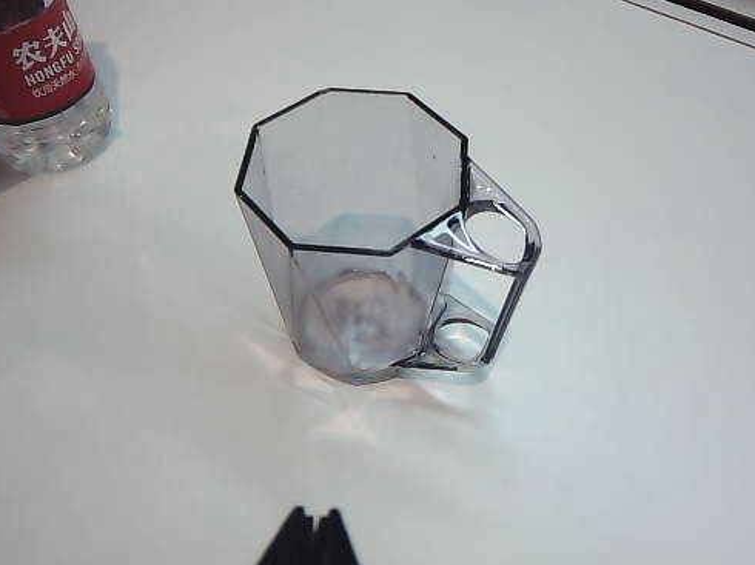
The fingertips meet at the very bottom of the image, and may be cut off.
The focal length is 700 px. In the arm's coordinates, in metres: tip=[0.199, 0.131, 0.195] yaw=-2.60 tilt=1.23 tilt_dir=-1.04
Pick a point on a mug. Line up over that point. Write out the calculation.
Mug: at (361, 188)
Going straight down, the gripper lands: below the image
Error right in the image ≈ -0.001 m
Error up in the image ≈ 0.175 m
Image right, in the arm's axes = (cos(yaw), sin(yaw)) = (cos(-2.60), sin(-2.60)) = (-0.857, -0.516)
Image up, in the arm's axes = (-sin(yaw), cos(yaw)) = (0.516, -0.857)
Move = error right × image right + error up × image up = -0.001 × (-0.857, -0.516) + 0.175 × (0.516, -0.857) = (0.091, -0.149) m
Goal = tip + move = (0.199, 0.131) + (0.091, -0.149) = (0.290, -0.018) m
Length of the move = √(0.091² + (-0.149)²) = 0.175 m
Lined up already (within 0.02 m)? 0.175 ≥ 0.02, so no
